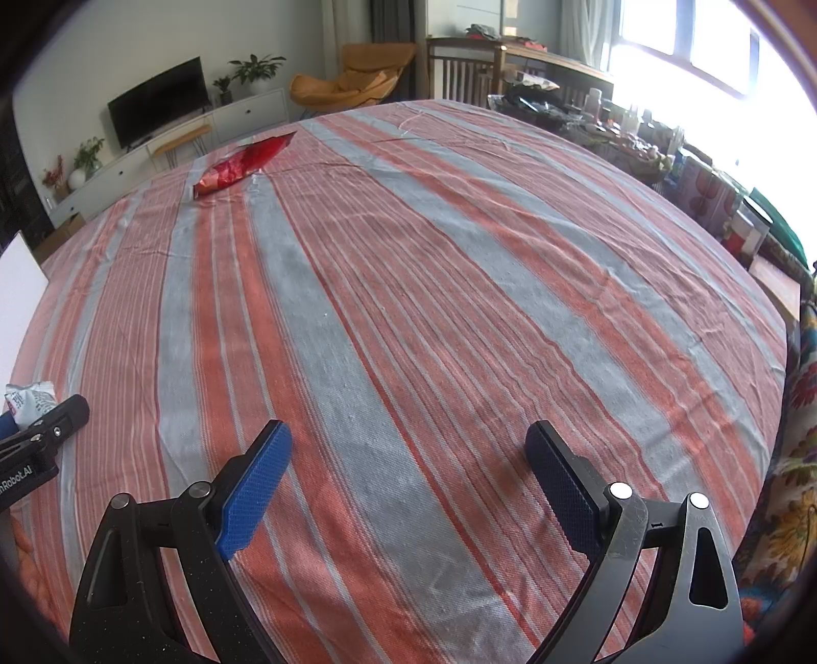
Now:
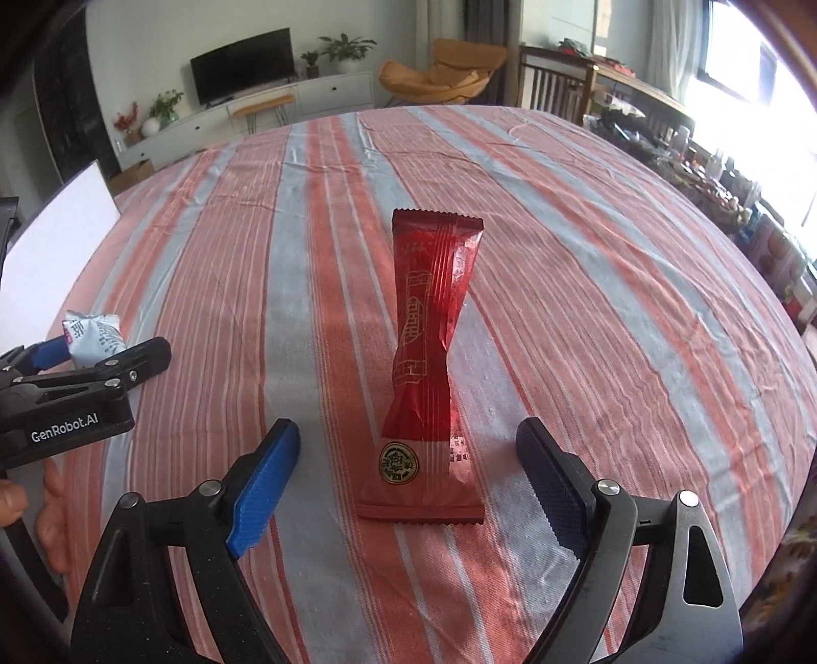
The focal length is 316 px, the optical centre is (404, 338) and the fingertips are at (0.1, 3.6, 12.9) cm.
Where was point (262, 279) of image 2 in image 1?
[155, 325]
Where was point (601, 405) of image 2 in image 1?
[480, 392]
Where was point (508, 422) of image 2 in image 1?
[369, 427]
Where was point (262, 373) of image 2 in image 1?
[157, 414]
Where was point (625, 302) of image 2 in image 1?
[511, 274]
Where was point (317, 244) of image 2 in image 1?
[200, 282]
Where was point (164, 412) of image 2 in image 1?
[93, 463]
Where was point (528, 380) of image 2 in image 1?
[390, 380]
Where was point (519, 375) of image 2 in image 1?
[379, 376]
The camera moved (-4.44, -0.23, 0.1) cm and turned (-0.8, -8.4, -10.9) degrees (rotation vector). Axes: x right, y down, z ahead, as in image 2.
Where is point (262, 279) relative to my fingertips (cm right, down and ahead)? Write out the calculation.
Match in image 1: (155, 325)
Lens distortion: too large to triangulate
Estimated depth ~ 17.6 cm
Right of the camera ~ -8.7 cm
Down from the camera ~ -3.6 cm
From the fingertips = (right, down, depth) - fingertips = (-8.7, -3.6, 17.6) - (0.1, 3.6, 12.9) = (-8.8, -7.2, 4.7) cm
Between the fingers? no
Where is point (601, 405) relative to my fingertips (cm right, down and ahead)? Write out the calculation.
Match in image 1: (480, 392)
Lens distortion: too large to triangulate
Estimated depth ~ 12.2 cm
Right of the camera ~ 9.0 cm
Down from the camera ~ 3.1 cm
From the fingertips = (right, down, depth) - fingertips = (9.0, 3.1, 12.2) - (0.1, 3.6, 12.9) = (8.9, -0.5, -0.7) cm
Between the fingers? no
